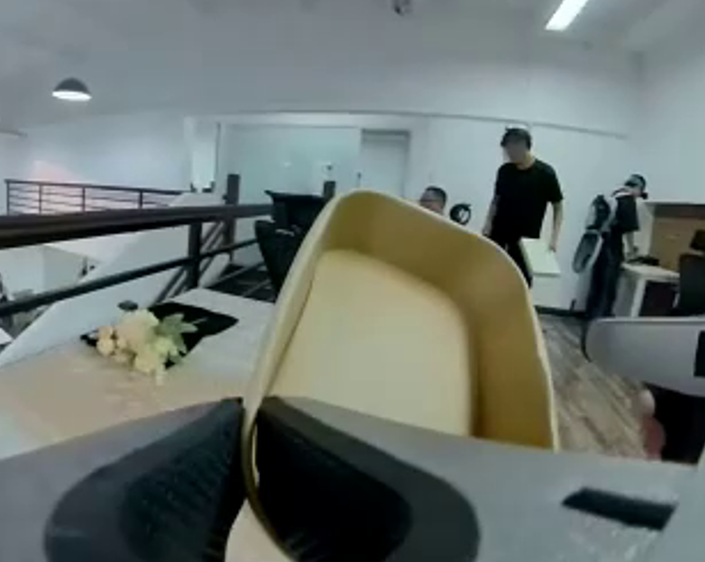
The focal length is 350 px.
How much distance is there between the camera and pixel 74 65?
3899 millimetres

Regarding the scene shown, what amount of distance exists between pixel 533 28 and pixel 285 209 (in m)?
4.155

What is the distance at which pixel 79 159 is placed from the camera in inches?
176.11

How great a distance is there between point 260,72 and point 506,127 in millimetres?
3133

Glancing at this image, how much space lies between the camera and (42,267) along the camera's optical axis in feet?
17.175

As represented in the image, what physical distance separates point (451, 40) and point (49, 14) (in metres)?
5.319

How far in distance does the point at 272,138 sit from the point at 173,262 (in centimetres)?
473.5

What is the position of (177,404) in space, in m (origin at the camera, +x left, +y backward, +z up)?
(0.277, -0.523, -0.218)

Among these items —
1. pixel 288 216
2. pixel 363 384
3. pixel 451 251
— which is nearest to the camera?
pixel 363 384

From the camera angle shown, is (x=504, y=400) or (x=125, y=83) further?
(x=125, y=83)

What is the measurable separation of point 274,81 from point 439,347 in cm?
471.4

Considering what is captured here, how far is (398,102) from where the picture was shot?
12.812ft

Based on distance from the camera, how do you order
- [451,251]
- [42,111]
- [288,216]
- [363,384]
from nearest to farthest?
[363,384] < [451,251] < [288,216] < [42,111]

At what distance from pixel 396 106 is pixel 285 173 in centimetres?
233.0

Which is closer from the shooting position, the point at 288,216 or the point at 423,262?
the point at 423,262

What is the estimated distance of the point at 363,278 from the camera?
0.594 ft

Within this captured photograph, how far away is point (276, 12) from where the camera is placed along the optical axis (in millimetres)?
3713

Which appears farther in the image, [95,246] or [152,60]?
[95,246]

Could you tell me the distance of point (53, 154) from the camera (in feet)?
14.372

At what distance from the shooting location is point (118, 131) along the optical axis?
4.326 m

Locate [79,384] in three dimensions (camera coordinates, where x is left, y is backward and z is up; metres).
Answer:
(0.462, -0.484, -0.204)

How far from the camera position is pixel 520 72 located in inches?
143.74

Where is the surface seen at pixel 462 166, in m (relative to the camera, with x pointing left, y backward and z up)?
(-1.336, -4.064, 1.300)
